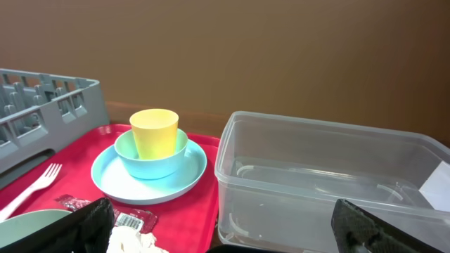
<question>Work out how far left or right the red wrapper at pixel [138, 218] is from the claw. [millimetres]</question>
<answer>110 mm left.</answer>
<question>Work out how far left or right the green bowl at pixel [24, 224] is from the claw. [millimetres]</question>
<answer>209 mm left.</answer>
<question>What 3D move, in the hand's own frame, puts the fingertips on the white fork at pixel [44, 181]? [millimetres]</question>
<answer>The gripper should go 272 mm left, 148 mm down and 204 mm forward.</answer>
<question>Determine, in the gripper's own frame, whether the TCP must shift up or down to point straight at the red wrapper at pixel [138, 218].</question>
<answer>It's down.</answer>
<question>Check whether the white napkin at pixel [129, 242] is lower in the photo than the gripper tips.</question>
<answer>Yes.</answer>
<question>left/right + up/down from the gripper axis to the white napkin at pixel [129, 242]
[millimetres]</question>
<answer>Go 96 mm left and 132 mm down.</answer>
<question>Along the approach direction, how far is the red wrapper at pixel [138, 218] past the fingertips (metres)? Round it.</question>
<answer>0.14 m along the approach axis.</answer>
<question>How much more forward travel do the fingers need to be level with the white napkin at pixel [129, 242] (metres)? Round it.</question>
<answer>0.09 m along the approach axis.</answer>
